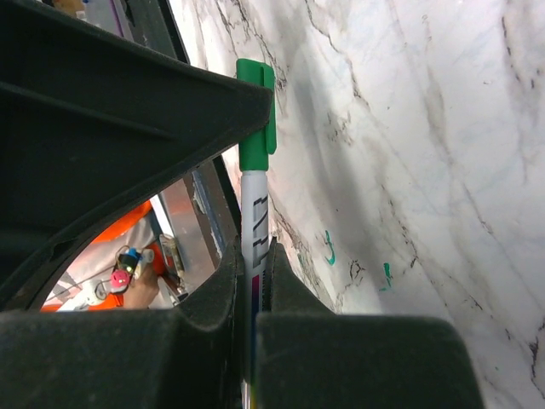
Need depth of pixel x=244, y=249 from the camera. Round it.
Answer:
12 cm
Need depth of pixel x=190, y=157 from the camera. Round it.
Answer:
11 cm
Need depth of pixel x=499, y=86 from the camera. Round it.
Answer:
7 cm
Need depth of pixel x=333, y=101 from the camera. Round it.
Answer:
12 cm
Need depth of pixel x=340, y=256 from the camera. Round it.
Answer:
15 cm
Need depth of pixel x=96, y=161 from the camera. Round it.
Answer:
10 cm
